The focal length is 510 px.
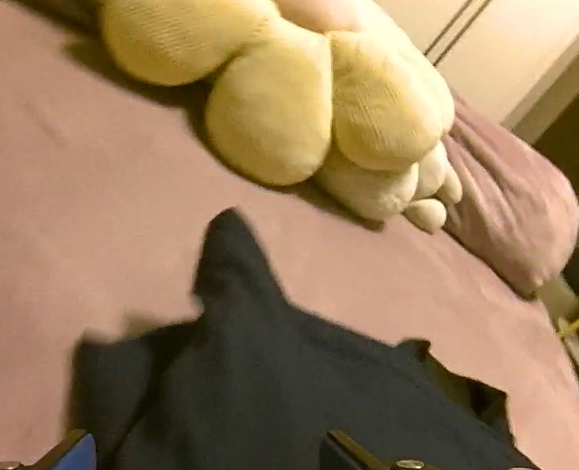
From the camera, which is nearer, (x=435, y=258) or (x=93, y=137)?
(x=93, y=137)

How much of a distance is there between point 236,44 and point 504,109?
191.8 centimetres

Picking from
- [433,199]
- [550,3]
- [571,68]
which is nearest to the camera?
[433,199]

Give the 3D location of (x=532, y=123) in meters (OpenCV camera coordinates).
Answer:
(1.932, -0.926, 3.698)

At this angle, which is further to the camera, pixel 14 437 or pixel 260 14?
pixel 260 14

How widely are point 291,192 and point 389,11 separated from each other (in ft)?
5.571

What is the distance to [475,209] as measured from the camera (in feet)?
2.985

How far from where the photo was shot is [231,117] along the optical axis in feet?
1.883

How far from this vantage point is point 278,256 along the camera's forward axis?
0.487 m

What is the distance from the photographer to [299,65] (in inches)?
22.83

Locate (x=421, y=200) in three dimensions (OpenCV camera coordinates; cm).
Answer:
(21.8, -6.1, 82.9)

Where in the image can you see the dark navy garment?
(271,412)

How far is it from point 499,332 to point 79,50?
705 millimetres

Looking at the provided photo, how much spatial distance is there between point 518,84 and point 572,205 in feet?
4.355

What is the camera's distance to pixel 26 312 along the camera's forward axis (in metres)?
0.256

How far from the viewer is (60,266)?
0.301m

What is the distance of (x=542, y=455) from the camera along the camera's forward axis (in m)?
0.536

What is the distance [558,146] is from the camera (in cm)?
346.6
